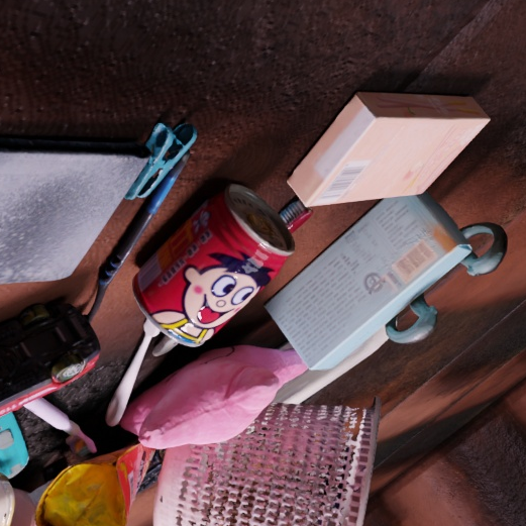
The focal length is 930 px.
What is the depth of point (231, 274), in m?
0.71
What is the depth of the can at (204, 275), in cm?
60.3
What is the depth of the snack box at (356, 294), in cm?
80.7
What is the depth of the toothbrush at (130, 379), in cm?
76.1
